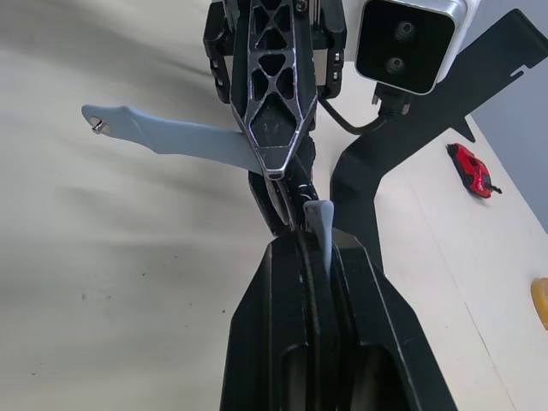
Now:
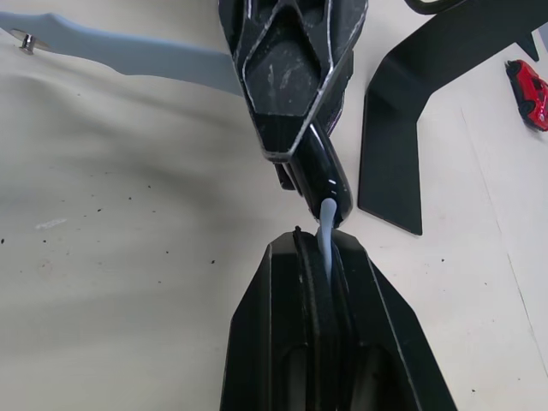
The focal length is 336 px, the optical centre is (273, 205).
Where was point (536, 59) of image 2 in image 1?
[473, 140]
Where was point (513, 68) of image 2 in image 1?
[452, 150]
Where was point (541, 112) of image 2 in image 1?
[480, 183]
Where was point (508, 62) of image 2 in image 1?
[448, 145]
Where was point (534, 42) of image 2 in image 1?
[469, 125]
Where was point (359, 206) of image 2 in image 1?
hidden
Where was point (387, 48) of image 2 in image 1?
[345, 144]
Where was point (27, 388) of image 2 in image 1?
out of view
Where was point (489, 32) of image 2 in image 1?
[412, 134]
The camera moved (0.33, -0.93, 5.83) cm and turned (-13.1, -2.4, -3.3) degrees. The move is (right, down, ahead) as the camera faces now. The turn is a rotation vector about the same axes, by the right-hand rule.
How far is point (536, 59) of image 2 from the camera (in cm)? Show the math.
In image 1: (473, 140)
Lens distortion: too large to triangulate
Depth by eye ≈ 52.4 cm
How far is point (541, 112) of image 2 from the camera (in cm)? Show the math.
In image 1: (480, 183)
Lens distortion: too large to triangulate
Depth by eye ≈ 39.9 cm
